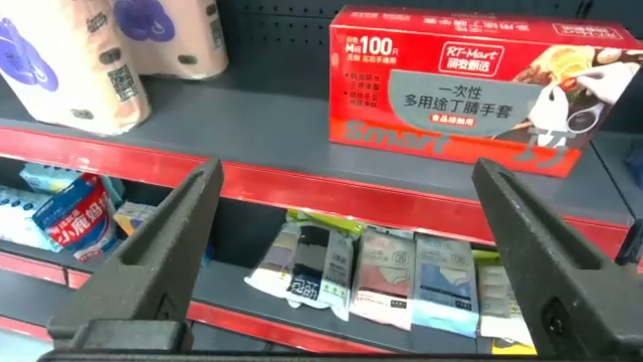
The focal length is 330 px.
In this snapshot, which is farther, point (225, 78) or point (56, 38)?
point (225, 78)

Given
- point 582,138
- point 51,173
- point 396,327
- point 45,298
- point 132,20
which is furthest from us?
point 45,298

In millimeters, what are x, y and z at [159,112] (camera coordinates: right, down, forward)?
(-209, -88, 417)

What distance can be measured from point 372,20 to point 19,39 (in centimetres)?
35.5

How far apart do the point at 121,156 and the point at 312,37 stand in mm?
335

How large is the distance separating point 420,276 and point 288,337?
0.972ft

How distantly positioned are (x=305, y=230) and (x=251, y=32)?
1.363 feet

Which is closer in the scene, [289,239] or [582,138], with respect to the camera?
[582,138]

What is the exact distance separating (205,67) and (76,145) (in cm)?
19.3

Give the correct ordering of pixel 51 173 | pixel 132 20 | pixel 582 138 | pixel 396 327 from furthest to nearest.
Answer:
pixel 51 173 > pixel 396 327 > pixel 132 20 > pixel 582 138

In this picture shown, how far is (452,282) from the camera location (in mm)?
663

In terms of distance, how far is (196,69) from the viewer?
0.467 m

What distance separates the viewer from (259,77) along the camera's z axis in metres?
0.480

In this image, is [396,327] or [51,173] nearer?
[396,327]

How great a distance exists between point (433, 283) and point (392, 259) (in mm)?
94

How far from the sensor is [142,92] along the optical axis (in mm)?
393

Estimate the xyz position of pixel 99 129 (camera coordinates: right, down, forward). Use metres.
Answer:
(-0.260, -0.060, 0.378)

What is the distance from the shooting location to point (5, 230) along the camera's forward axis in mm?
766

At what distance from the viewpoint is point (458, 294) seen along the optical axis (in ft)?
2.124

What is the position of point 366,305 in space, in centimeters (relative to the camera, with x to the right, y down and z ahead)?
(8.7, 24.5, 64.0)

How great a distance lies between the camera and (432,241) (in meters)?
0.731

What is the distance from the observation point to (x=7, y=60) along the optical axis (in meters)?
0.353

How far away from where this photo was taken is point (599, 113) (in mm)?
272
